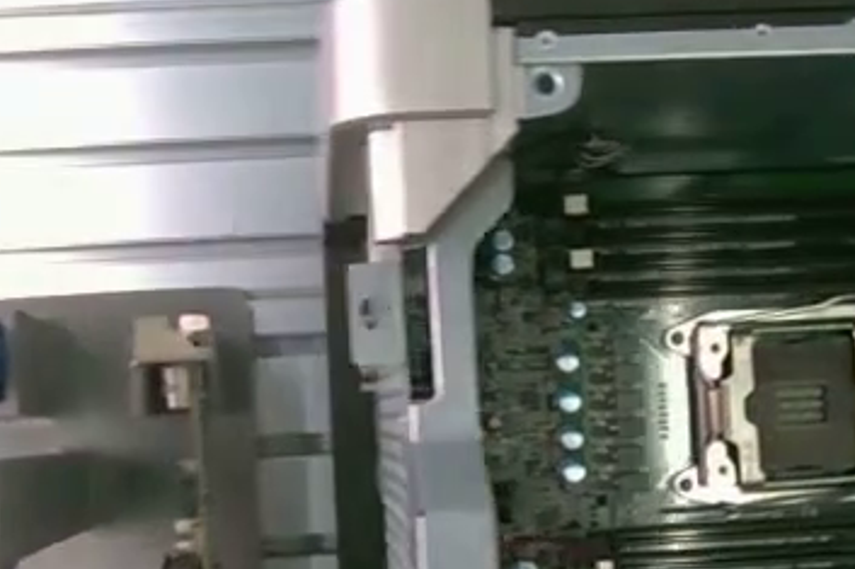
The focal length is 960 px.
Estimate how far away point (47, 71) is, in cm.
38.3
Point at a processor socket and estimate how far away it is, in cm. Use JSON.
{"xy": [798, 388], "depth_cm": 36.5}
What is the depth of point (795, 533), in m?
0.364
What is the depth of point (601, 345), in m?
0.365
